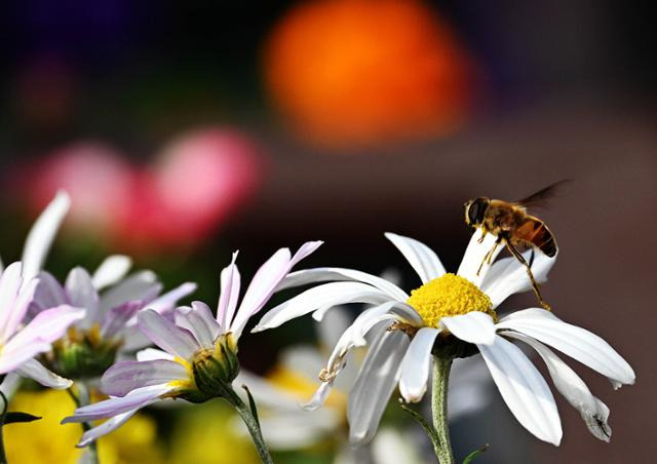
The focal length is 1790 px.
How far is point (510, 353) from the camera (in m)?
0.199
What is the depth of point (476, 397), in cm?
30.4
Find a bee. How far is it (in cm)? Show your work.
Pixel: (514, 228)
Endpoints: (478, 197), (549, 307)
Apparent span = √((549 - 478)² + (307 - 197)²) = 131 px
Real span ≈ 1.8 cm
Distance from the camera = focal length · real span / apparent span = 1790 · 1.8 / 131 = 24.6 cm
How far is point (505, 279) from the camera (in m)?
0.225
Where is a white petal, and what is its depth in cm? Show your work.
Pixel: (320, 302)
Endpoints: (252, 331), (386, 294)
Apparent span = √((386 - 252)² + (331 - 294)²) = 139 px
Real span ≈ 1.6 cm
Distance from the camera = focal length · real span / apparent span = 1790 · 1.6 / 139 = 20.6 cm
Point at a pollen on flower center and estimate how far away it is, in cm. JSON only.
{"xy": [449, 299], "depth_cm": 21.0}
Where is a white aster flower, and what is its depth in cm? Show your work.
Pixel: (457, 323)
Endpoints: (269, 311), (632, 373)
Apparent span = √((632 - 269)² + (373 - 311)²) = 368 px
Real span ≈ 4.2 cm
Distance from the camera = focal length · real span / apparent span = 1790 · 4.2 / 368 = 20.4 cm
